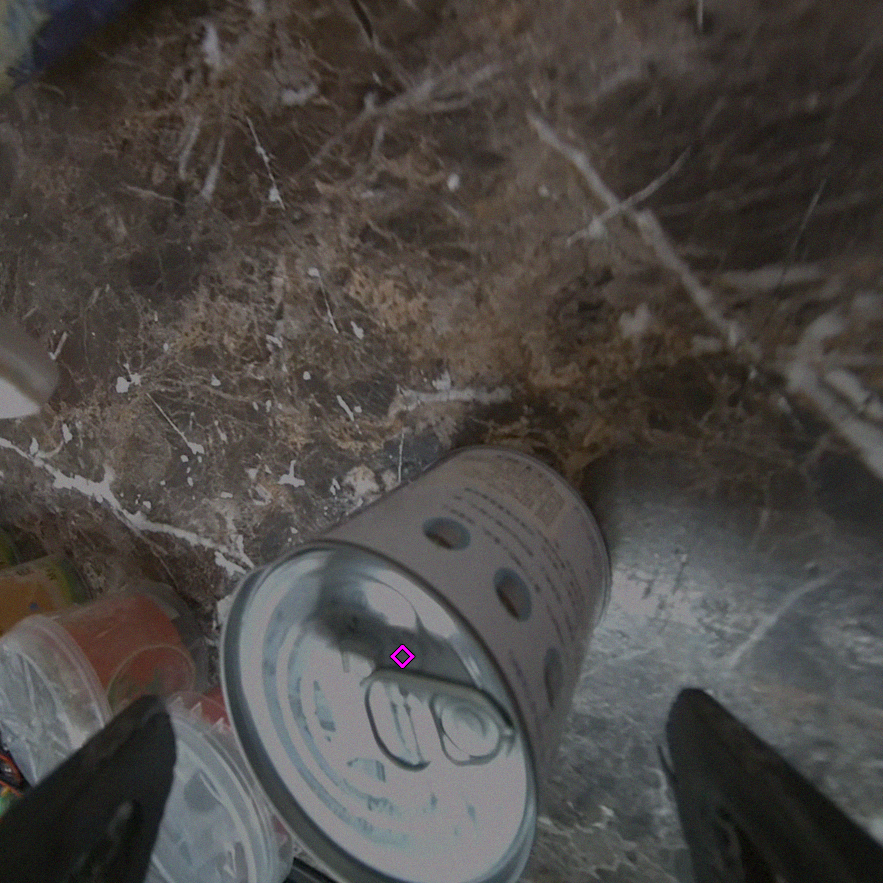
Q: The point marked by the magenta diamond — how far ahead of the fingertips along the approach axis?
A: roughly 0.6 centimeters
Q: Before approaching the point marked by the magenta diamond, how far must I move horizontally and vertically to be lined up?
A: 0.4 centimeters left, then 0.9 centimeters up
